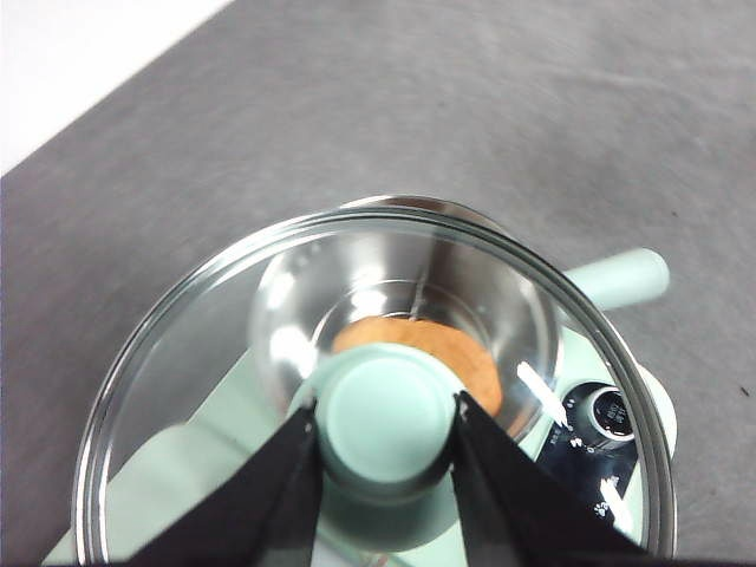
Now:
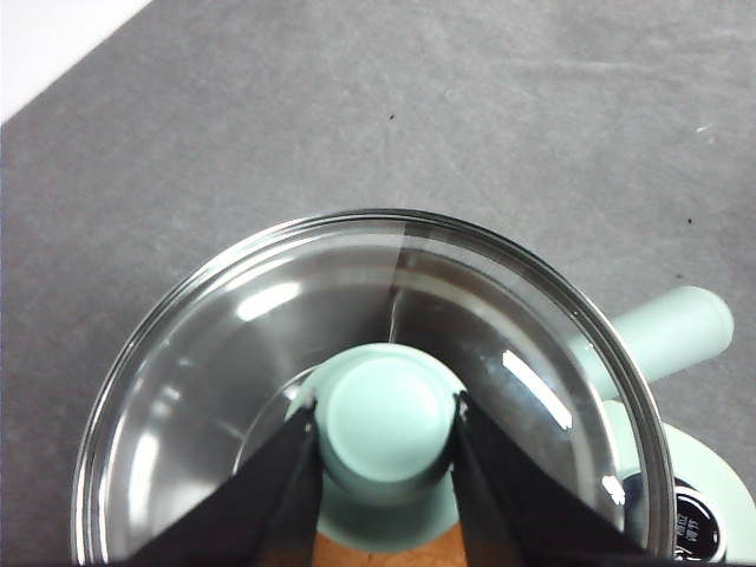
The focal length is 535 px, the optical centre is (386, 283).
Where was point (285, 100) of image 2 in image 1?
[356, 83]
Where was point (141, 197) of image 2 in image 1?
[238, 149]
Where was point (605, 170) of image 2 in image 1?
[612, 167]
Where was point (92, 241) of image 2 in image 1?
[201, 179]
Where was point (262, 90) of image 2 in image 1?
[339, 72]
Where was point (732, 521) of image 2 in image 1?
hidden
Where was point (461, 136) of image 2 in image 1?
[497, 126]
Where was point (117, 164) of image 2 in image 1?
[221, 121]
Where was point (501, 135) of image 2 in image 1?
[530, 129]
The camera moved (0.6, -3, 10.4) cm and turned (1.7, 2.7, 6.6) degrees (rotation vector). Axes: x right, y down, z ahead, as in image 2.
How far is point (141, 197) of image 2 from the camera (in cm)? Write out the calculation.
Same point in image 1: (238, 149)
Lens distortion: small
Without the rotation = (238, 149) rotated by (-1.7, -2.7, -6.6) degrees = (198, 183)
Parallax in x = 198 - 141 = 57 px
Pixels from centre = 198 - 386 = -188 px
Depth = (focal length * move right - pixels from centre * move ahead) / parallax = (535 * 0.6 - (-188) * 10.4) / 57 = (321 - (-1955.2)) / 57 = 2276.2 / 57 = 39.9 cm
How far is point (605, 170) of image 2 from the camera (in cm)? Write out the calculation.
Same point in image 1: (612, 167)
Lens distortion: small
Without the rotation = (612, 167) rotated by (-1.7, -2.7, -6.6) degrees = (568, 162)
Parallax in x = 568 - 605 = -37 px
Pixels from centre = 568 - 386 = 182 px
Depth = (focal length * move right - pixels from centre * move ahead) / parallax = (535 * 0.6 - 182 * 10.4) / (-37) = (321 - 1892.8) / (-37) = -1571.8 / (-37) = 42.5 cm
